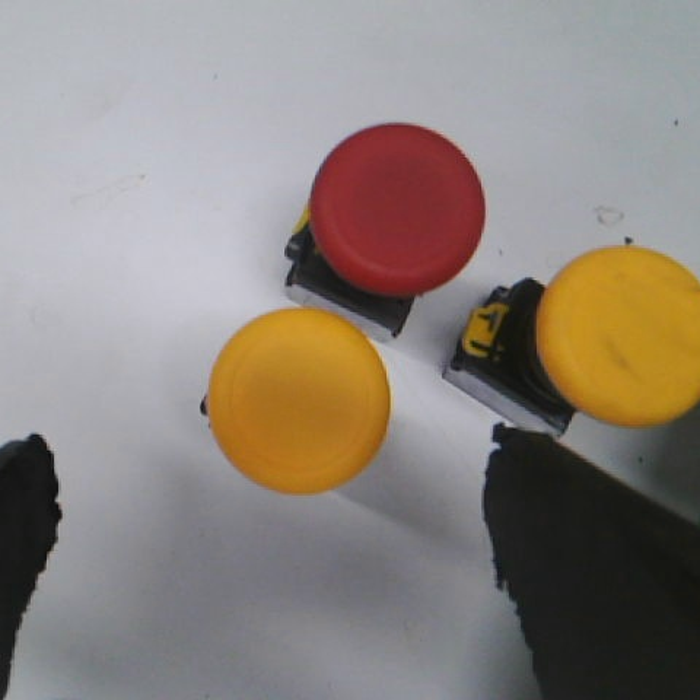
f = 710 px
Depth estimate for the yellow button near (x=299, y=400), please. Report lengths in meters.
Depth: 0.147 meters.

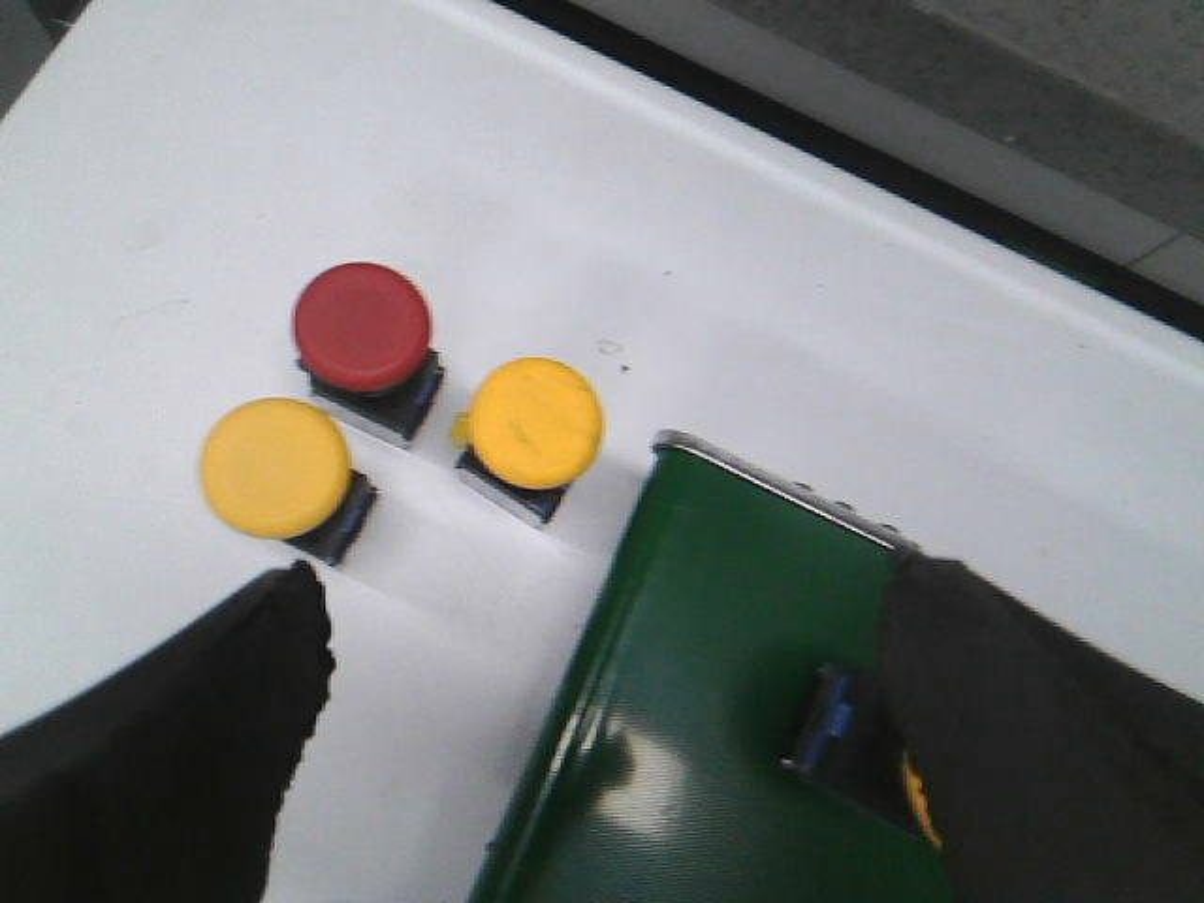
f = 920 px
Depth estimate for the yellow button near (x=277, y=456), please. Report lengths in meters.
Depth: 0.246 meters.

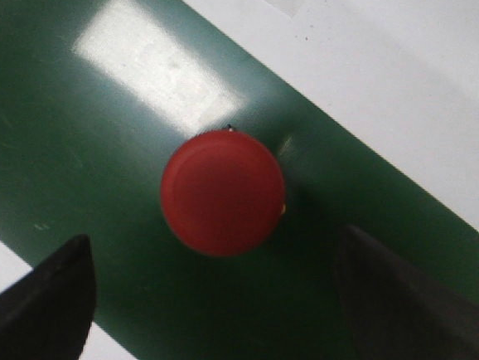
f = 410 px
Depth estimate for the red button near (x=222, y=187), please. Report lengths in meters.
Depth: 0.137 meters.

